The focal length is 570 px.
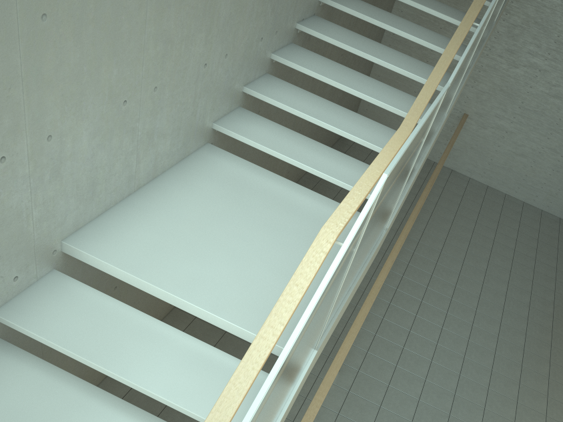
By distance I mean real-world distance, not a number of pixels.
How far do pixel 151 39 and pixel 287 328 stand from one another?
1.73m

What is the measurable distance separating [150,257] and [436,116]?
6.80 feet

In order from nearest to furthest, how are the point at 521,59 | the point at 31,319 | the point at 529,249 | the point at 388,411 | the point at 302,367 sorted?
the point at 302,367, the point at 31,319, the point at 388,411, the point at 529,249, the point at 521,59

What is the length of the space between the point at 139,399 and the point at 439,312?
3.68 m

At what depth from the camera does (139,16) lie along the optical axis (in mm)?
3364

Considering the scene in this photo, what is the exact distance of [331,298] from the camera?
8.30ft

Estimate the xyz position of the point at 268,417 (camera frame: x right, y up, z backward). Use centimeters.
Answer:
(-6, -81, -218)

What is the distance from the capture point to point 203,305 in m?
3.14

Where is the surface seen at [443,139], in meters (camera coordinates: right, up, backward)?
(2.65, 1.11, -10.00)

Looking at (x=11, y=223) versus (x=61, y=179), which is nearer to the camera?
(x=11, y=223)

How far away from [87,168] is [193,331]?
2282 millimetres

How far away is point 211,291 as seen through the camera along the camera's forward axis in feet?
10.7

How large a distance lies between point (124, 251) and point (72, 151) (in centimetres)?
58

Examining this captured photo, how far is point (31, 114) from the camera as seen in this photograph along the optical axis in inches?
110

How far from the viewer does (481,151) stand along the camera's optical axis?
32.3ft

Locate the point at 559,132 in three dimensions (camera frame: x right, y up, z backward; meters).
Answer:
(4.21, 1.13, -9.30)

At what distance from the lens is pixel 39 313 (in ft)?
9.79

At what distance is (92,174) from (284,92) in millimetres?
2267

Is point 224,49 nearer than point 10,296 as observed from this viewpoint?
No

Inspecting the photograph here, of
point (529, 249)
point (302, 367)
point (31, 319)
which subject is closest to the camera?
point (302, 367)

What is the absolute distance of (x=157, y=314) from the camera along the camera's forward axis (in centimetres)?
508

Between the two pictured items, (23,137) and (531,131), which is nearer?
(23,137)

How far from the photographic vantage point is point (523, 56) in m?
9.18
